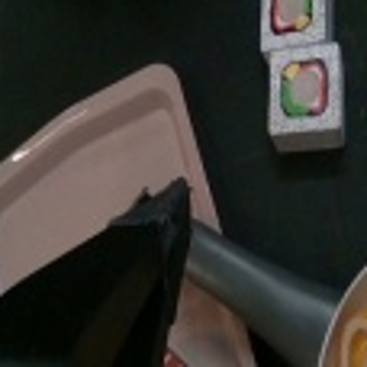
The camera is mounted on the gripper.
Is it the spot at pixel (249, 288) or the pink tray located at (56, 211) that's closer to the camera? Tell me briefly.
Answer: Pretty sure it's the spot at pixel (249, 288).
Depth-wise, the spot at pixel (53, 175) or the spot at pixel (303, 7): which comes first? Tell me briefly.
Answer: That's the spot at pixel (303, 7).
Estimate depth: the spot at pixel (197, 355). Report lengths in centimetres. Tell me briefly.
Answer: 25.3 cm or so.
